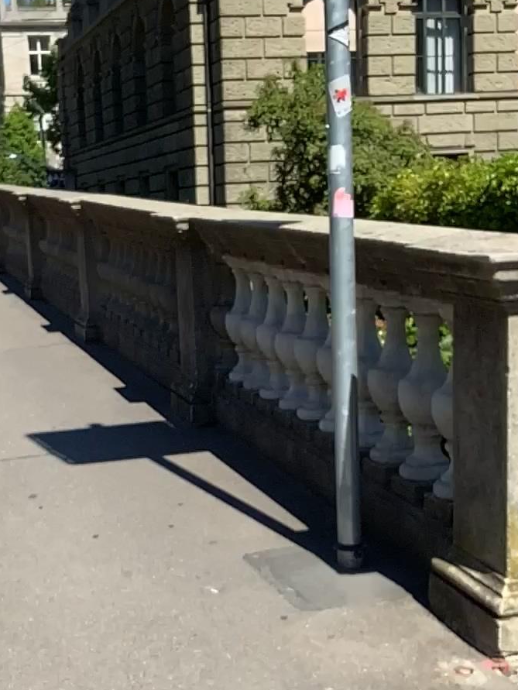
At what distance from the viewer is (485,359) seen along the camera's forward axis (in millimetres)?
3591

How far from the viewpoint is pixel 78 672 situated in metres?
3.30

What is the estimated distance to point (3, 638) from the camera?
3538 mm

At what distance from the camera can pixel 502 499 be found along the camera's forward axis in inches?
130

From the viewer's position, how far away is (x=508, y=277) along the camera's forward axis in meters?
3.26

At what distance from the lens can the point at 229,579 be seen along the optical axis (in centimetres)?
400

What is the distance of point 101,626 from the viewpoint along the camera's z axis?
362cm

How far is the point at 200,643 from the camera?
347cm
